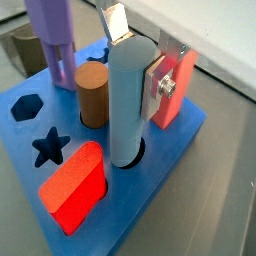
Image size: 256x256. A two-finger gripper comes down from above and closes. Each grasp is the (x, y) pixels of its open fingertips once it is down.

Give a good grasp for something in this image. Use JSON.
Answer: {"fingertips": [[47, 227], [106, 163]]}

